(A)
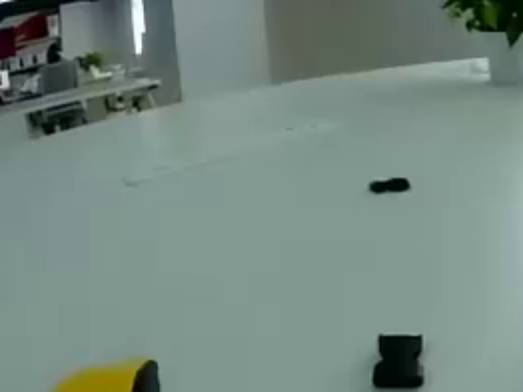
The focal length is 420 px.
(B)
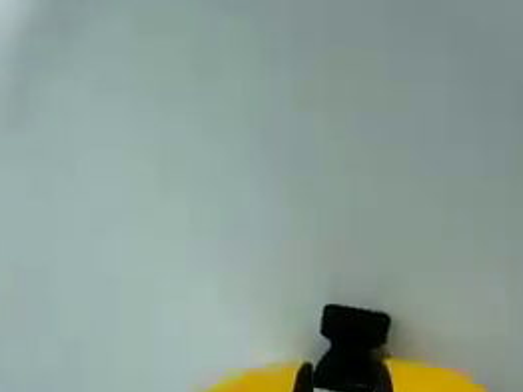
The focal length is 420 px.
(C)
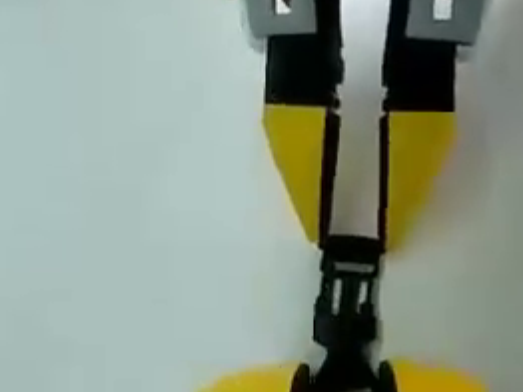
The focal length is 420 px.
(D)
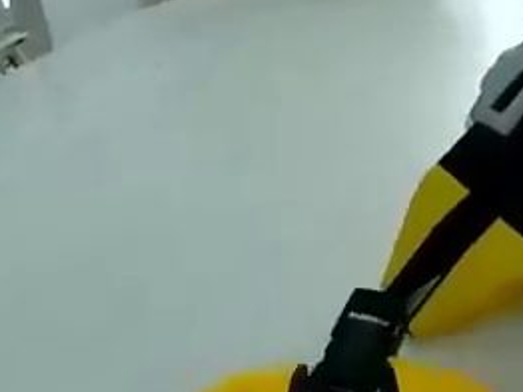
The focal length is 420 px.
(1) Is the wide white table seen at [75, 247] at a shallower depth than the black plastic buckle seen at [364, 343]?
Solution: Nope
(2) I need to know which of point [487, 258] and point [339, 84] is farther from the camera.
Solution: point [339, 84]
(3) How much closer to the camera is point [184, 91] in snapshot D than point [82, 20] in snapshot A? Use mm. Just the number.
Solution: 4891
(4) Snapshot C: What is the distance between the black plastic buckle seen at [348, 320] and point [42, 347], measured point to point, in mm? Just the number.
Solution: 134
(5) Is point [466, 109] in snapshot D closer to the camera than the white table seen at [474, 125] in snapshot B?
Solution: Nope
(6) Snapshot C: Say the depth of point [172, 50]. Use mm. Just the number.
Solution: 246
